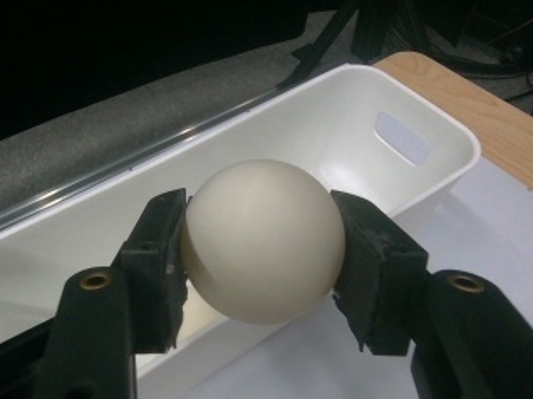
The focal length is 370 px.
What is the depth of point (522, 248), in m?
0.25
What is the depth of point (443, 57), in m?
1.25
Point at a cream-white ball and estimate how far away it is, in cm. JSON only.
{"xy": [262, 242], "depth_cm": 8.3}
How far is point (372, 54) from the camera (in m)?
1.32
